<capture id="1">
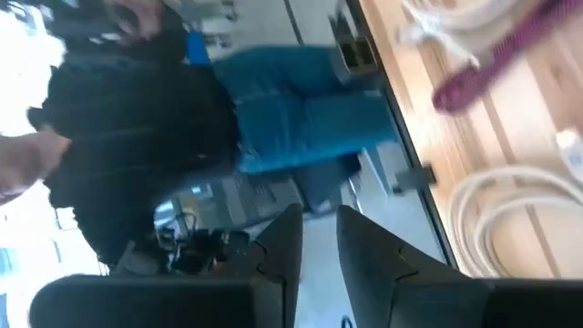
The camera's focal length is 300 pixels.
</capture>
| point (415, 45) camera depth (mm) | 315 |
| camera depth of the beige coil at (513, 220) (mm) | 270 |
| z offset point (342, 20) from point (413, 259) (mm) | 337 |
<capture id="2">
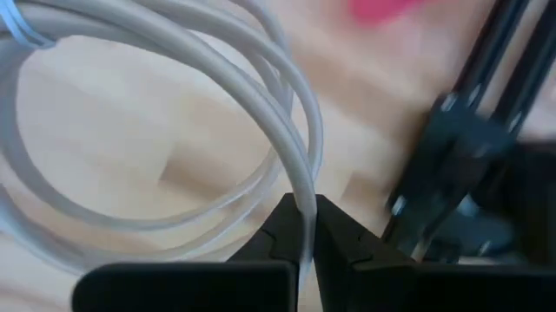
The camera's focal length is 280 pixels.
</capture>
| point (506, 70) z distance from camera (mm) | 271 |
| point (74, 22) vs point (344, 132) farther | point (344, 132) |
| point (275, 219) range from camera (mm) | 81 |
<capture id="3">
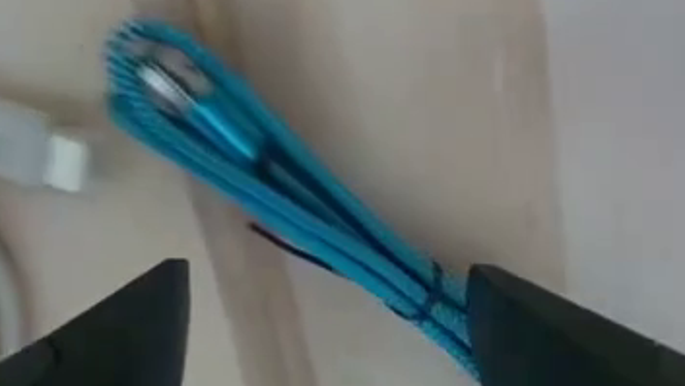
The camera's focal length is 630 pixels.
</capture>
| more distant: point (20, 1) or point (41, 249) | point (41, 249) |
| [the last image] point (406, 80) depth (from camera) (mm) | 143 |
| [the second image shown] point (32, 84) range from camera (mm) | 226 |
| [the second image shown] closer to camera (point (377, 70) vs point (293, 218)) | point (293, 218) |
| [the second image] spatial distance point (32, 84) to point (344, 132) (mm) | 268 |
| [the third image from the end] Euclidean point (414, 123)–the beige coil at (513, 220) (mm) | 140 |
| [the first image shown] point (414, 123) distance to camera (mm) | 345 |
